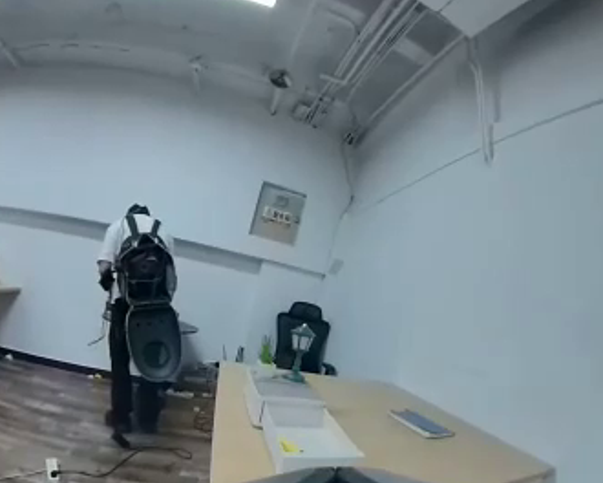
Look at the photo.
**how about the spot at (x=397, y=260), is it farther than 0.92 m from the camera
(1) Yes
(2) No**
1

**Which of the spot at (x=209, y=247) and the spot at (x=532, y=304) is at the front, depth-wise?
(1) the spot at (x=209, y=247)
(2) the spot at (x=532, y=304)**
2

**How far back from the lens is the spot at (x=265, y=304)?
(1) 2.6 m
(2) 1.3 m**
1

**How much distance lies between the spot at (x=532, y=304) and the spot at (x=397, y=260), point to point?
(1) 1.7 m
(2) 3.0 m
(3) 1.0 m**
3

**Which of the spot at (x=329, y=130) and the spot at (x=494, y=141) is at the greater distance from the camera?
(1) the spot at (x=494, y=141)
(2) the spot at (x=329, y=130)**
2

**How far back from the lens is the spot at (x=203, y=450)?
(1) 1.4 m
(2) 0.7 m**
1

